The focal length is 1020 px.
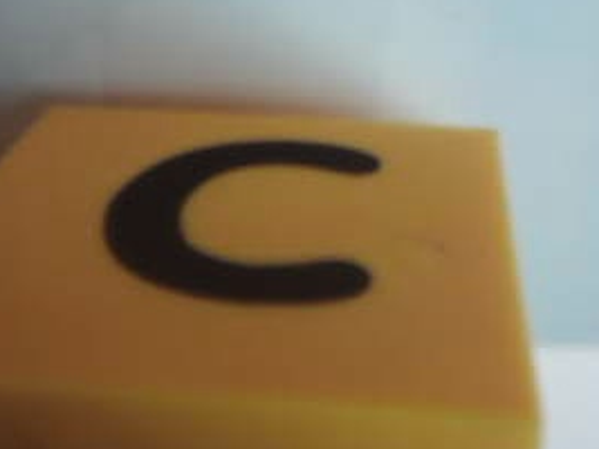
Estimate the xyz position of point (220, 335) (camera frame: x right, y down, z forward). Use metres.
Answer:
(-0.006, 0.008, 0.074)

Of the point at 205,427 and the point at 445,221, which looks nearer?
the point at 205,427

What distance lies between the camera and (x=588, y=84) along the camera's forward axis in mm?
126

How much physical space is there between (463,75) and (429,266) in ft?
0.158

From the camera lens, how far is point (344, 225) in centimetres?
9.0

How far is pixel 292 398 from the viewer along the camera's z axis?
0.068 m

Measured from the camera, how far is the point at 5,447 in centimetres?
7.2

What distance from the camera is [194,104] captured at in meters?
0.128

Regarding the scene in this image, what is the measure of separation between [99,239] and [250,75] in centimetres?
4.4

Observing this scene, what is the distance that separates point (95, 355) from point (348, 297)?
0.020m

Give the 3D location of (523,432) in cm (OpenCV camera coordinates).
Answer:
(1.5, 1.3, 6.8)

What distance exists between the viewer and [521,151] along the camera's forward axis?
0.132 meters

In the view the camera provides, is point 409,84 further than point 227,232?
Yes

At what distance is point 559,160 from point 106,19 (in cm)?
6.1

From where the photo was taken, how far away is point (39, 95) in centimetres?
12.7

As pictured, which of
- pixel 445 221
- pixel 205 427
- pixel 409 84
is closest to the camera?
pixel 205 427

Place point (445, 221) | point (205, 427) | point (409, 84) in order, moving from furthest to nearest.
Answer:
point (409, 84)
point (445, 221)
point (205, 427)

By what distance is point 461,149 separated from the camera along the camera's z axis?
0.352 ft

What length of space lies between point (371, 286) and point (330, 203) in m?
0.016

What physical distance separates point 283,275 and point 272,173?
0.021 metres

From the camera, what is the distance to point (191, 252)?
0.280 feet

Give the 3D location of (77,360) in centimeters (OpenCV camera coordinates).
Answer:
(-1.5, 0.9, 7.1)
